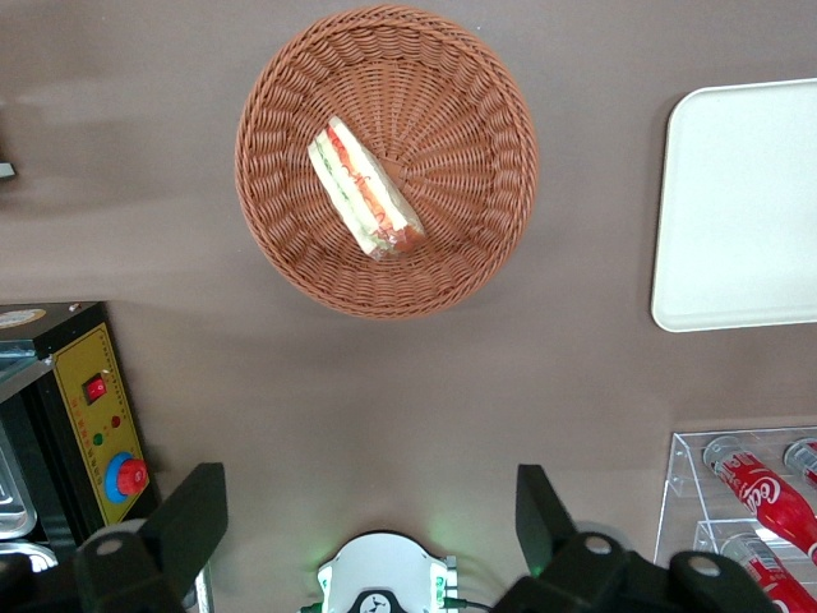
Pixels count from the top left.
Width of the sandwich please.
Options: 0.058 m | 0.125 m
0.058 m
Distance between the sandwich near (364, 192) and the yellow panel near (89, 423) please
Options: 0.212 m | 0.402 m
0.402 m
